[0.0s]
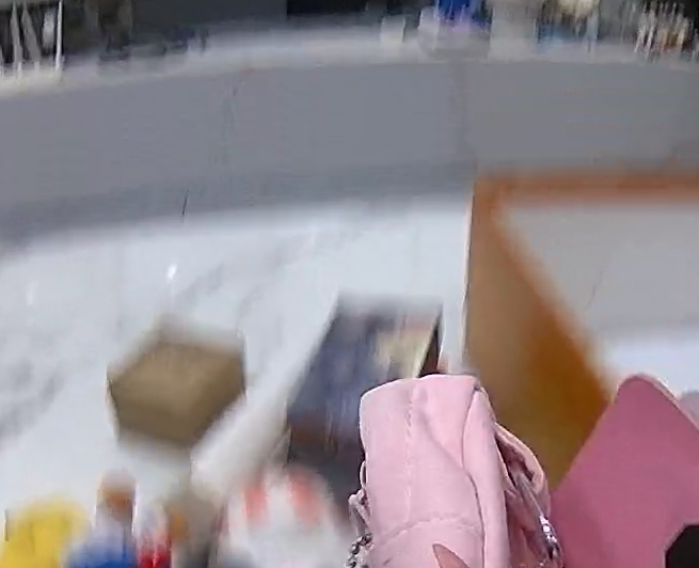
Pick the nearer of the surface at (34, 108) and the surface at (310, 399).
surface at (310, 399)
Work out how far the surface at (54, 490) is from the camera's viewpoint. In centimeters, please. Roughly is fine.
40
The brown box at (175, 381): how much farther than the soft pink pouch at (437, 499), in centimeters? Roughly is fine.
28
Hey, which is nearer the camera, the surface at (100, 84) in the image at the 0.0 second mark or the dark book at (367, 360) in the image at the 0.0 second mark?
dark book at (367, 360) in the image at the 0.0 second mark
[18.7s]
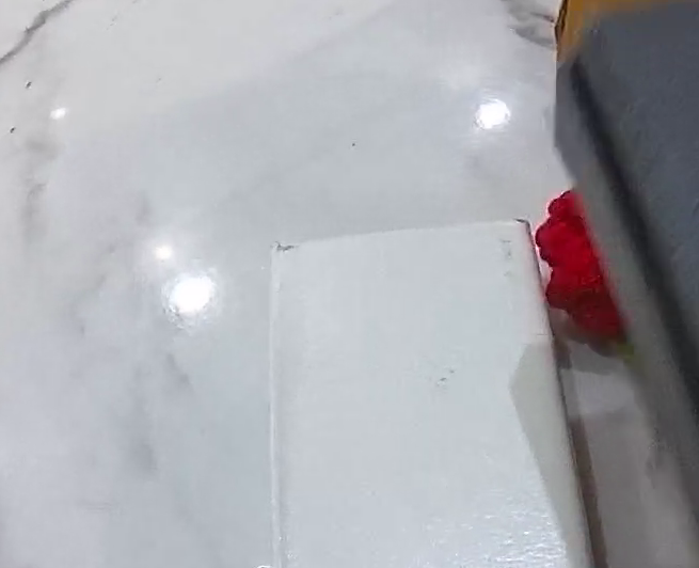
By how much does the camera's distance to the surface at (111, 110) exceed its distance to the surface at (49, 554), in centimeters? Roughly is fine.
8
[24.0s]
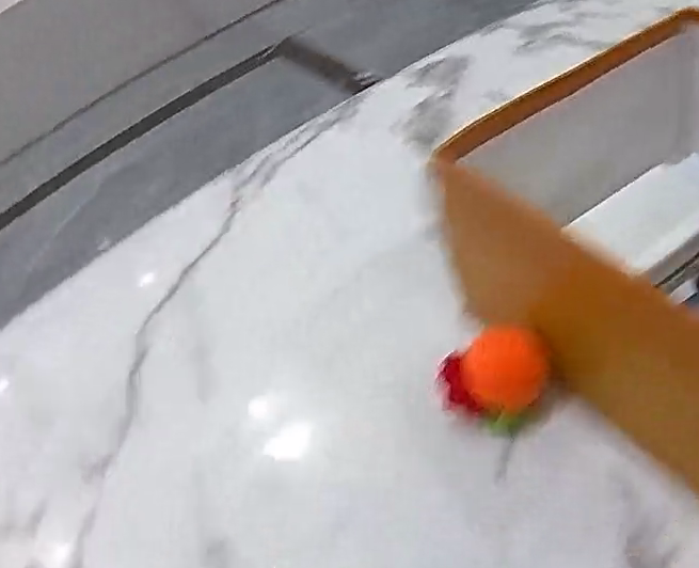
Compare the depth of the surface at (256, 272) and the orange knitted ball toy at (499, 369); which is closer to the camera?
orange knitted ball toy at (499, 369)
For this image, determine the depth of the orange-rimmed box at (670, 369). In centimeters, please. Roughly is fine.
31
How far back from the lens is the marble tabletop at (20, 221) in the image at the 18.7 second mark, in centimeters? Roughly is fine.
23
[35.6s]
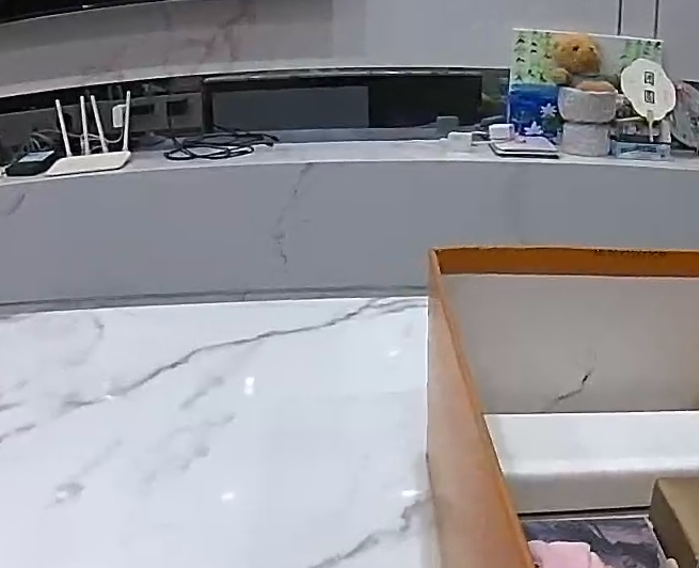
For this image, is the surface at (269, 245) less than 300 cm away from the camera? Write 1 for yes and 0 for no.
1
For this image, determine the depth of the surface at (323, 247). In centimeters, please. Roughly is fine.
182
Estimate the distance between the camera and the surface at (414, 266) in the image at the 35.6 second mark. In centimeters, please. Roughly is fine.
183
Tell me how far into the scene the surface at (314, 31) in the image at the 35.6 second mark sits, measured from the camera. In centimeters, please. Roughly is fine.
191
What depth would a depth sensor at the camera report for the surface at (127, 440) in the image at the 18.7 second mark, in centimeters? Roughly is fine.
18
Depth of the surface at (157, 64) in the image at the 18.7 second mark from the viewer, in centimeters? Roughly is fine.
26
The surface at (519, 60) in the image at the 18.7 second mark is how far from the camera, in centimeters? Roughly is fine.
25
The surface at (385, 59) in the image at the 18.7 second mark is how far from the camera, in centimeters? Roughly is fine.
25
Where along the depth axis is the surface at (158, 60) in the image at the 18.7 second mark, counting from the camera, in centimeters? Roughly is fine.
26
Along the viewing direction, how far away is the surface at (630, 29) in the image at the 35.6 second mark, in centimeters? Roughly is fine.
187
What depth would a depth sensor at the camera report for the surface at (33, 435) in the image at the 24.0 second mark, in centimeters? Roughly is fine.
47
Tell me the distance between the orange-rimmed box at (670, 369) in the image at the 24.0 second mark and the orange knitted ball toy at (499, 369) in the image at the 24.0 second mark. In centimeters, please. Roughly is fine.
9
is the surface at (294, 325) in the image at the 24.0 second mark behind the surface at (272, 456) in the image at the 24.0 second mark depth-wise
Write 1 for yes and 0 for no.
1
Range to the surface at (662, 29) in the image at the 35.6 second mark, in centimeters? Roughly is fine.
186
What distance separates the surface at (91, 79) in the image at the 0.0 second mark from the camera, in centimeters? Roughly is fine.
173
